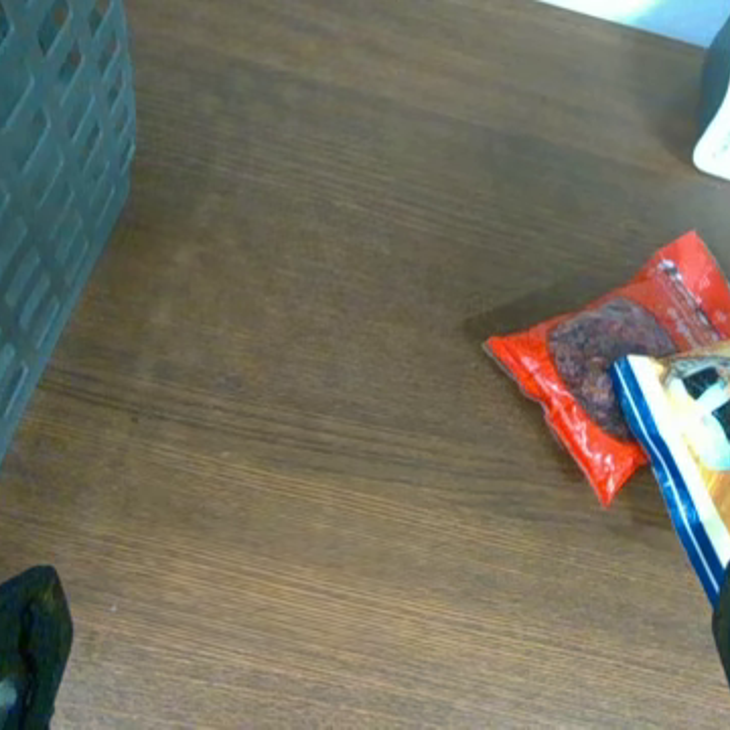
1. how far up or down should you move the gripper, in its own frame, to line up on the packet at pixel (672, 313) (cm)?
down by 7.5
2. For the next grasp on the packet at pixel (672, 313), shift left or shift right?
right
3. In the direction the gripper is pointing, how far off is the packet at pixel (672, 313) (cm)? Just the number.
30.5
